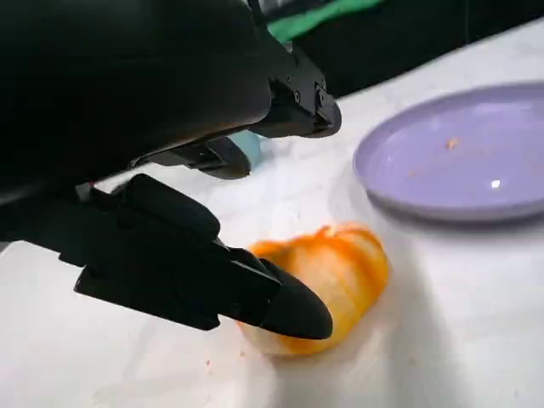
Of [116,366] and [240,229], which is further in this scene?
[240,229]

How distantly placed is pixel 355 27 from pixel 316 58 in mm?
104

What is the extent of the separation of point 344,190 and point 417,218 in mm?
84

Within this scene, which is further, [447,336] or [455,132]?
[455,132]

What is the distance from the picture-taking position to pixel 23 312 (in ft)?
1.190

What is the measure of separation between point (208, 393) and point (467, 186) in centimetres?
23.2

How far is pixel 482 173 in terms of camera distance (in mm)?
260

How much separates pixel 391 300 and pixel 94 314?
10.39 inches

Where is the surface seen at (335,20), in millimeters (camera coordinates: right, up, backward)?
(129, 407, -731)

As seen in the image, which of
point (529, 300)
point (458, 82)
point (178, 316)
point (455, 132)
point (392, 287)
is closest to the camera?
point (178, 316)

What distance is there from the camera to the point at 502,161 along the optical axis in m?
0.262

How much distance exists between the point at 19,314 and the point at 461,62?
0.654 metres

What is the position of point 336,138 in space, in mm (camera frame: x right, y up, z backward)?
(76, 85, -426)

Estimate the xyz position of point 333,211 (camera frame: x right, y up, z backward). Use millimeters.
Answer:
(51, -5, -300)

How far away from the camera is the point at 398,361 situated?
17.0 cm

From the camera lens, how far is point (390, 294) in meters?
0.205

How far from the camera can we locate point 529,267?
0.184 metres

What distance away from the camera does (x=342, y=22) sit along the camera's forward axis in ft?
2.388

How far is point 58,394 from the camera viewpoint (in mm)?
241

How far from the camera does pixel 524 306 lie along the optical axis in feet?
0.550

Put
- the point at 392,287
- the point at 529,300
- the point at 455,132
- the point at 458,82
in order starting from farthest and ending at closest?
the point at 458,82 > the point at 455,132 > the point at 392,287 > the point at 529,300

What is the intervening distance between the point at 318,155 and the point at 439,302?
0.249m

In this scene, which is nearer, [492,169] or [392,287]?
[392,287]
